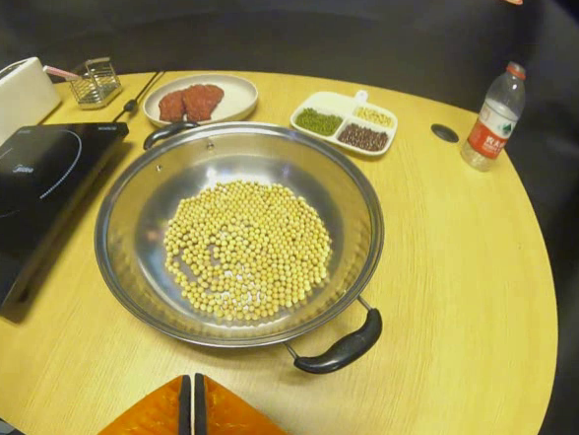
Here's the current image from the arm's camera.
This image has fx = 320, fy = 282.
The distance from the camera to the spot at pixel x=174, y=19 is 55.3 cm.
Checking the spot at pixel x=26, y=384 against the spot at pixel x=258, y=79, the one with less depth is the spot at pixel x=26, y=384.
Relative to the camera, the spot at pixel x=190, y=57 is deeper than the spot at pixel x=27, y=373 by 43.3 cm.
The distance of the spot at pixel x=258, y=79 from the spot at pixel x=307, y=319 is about 58.9 cm.
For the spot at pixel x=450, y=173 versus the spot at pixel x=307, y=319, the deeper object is the spot at pixel x=450, y=173.
